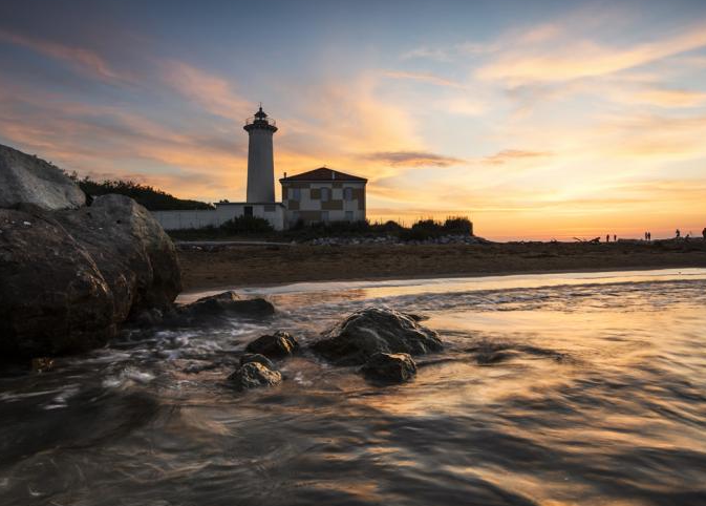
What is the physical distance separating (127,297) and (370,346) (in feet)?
11.3

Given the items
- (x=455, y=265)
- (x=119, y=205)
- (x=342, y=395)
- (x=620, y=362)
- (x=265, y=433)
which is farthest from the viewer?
(x=455, y=265)

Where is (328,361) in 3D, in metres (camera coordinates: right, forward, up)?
(-0.26, 5.08, -1.18)

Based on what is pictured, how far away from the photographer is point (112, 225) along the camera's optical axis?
6.94 metres

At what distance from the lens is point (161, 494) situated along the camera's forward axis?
242cm

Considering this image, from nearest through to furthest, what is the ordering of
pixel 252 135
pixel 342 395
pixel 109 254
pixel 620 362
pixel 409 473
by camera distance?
pixel 409 473 < pixel 342 395 < pixel 620 362 < pixel 109 254 < pixel 252 135

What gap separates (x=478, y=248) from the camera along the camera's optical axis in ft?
72.5

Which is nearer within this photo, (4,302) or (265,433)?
(265,433)

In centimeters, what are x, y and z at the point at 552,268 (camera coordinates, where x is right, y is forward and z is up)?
(691, 1613, -52)

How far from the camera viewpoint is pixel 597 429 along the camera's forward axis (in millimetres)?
3177

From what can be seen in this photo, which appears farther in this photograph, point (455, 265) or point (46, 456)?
point (455, 265)

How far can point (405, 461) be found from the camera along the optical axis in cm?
274

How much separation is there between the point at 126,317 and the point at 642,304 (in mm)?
8784

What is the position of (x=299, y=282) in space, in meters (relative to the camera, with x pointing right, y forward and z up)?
(-1.47, 12.75, -0.82)

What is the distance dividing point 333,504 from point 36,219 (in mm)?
4845

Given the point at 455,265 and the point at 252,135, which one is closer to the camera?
the point at 455,265

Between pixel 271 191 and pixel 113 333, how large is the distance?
112ft

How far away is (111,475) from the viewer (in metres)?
2.65

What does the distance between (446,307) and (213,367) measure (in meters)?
4.89

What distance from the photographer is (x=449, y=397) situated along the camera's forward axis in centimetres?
385

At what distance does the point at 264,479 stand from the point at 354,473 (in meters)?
0.49

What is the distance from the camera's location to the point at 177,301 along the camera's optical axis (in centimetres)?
954

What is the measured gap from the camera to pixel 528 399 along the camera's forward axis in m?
3.77
